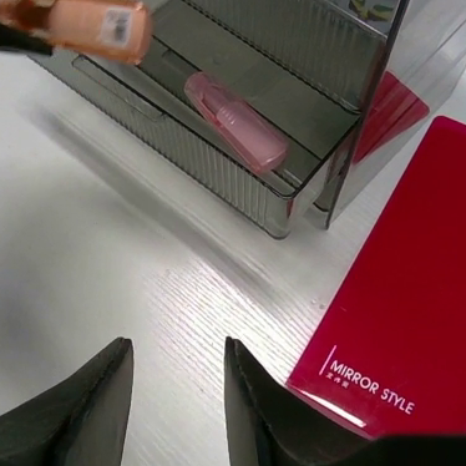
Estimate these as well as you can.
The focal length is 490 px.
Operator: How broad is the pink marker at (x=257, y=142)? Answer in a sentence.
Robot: I'd put it at 2.6 cm.
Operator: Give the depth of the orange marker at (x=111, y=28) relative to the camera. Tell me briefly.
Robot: Looks like 22.9 cm.
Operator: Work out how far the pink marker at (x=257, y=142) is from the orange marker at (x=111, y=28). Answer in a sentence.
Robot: It's about 10.4 cm.
